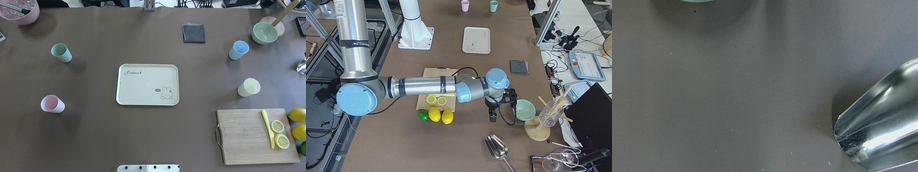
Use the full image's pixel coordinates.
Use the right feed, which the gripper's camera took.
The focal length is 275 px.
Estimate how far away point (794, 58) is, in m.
0.325
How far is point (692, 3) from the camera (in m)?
0.337
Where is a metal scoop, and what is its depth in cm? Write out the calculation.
Pixel: (897, 113)
Edge pixels: (884, 77), (910, 163)
Size in the image = √((910 − 884)² + (163 − 77)²) = 90 px
True size ≈ 9.8 cm
Depth = focal length × true size / size in the image = 275 × 9.8 / 90 = 29.9 cm
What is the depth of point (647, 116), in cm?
32.7
